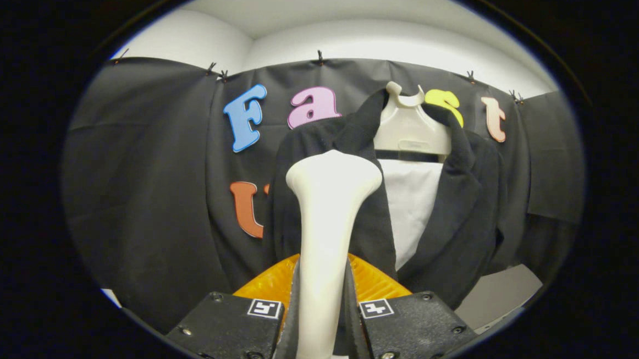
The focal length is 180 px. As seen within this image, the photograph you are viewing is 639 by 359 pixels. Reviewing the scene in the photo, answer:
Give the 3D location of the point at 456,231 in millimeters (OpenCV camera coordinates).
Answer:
(186, 80, 177)

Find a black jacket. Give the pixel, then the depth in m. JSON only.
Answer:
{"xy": [463, 215], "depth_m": 0.177}

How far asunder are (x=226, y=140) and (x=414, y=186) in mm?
853

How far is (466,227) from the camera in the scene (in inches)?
7.20

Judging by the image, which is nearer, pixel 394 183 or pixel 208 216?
pixel 394 183

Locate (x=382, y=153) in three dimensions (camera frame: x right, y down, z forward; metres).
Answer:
(0.088, -0.043, 0.237)

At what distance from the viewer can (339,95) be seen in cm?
68.3

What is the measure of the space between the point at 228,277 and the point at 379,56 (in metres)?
1.566

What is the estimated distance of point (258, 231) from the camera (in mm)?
726

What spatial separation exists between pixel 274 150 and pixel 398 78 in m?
0.675

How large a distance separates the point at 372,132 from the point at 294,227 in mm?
187

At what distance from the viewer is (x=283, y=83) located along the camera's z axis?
0.736m

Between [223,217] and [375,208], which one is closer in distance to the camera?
[375,208]

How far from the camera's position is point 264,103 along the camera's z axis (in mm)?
742

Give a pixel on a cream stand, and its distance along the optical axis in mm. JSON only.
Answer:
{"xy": [408, 127], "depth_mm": 226}

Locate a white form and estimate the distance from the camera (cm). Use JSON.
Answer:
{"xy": [411, 198], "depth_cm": 21.2}

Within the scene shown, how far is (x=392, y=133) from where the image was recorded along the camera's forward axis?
231 millimetres

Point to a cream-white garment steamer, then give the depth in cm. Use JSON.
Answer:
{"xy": [328, 215], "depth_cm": 12.2}

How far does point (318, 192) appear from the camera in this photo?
0.431 ft

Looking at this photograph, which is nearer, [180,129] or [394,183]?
[394,183]

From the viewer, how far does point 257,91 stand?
739mm
